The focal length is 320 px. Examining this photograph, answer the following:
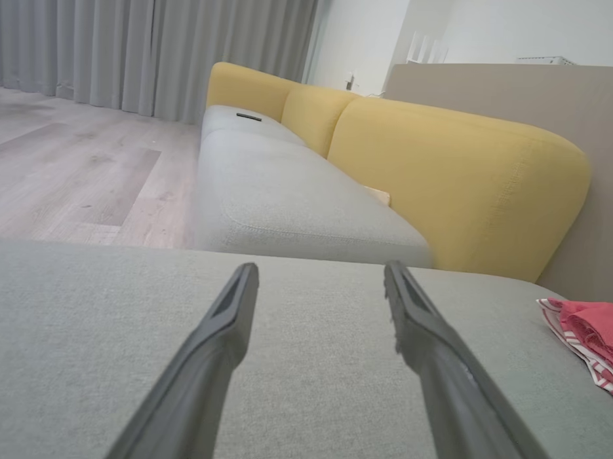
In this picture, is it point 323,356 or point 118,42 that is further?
point 118,42

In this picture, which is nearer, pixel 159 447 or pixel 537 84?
pixel 159 447

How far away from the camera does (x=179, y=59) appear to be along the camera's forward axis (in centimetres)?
331.0

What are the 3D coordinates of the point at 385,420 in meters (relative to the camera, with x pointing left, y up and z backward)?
(-0.062, -0.151, -0.241)

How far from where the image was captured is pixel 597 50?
3.385 feet

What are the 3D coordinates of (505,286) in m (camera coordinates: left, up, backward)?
(-0.382, -0.109, -0.589)

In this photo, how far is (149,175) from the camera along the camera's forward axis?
1756mm

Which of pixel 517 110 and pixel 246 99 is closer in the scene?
pixel 517 110

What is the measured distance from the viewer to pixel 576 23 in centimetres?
111.0

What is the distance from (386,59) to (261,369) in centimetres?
206.6

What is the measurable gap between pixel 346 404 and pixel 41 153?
81.24 inches

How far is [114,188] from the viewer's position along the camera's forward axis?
4.899 feet

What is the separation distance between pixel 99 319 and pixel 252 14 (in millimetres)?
3813

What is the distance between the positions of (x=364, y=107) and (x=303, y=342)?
1.38 m

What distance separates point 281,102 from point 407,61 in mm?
1248

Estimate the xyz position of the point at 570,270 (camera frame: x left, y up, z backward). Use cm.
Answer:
(-71.6, -10.9, -81.9)

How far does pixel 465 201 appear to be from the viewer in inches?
31.75

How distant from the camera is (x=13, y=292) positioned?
0.28 meters

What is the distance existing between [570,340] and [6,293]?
63.9cm

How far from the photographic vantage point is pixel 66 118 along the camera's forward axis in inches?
96.64

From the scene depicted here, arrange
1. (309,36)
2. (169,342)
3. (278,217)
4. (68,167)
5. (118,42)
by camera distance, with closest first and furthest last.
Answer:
(169,342), (278,217), (68,167), (118,42), (309,36)

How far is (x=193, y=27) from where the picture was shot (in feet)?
10.59

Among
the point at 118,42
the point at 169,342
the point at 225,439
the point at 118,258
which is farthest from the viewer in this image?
the point at 118,42
